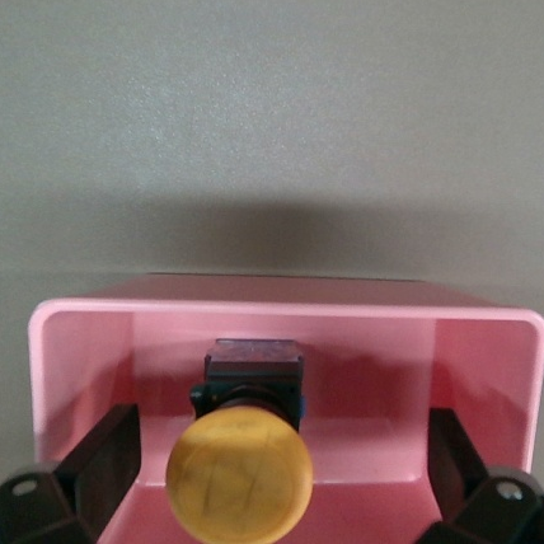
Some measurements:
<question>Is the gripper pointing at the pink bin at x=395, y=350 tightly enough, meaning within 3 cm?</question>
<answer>no</answer>
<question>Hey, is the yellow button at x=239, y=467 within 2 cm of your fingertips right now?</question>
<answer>no</answer>
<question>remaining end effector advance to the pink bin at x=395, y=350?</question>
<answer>roughly 5.3 cm</answer>
